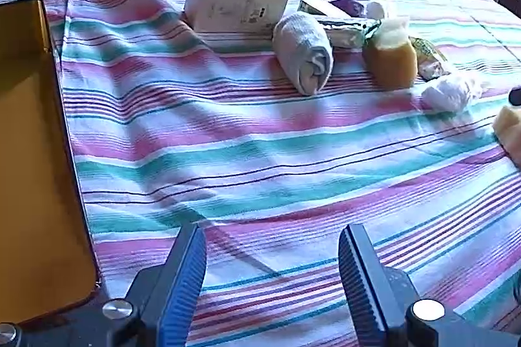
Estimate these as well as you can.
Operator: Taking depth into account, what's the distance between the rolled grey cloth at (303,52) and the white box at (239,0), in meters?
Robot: 0.104
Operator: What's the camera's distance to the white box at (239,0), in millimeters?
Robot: 384
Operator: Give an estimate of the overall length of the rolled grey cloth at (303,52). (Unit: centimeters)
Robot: 7.8
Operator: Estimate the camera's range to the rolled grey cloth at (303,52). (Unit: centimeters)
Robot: 32.8
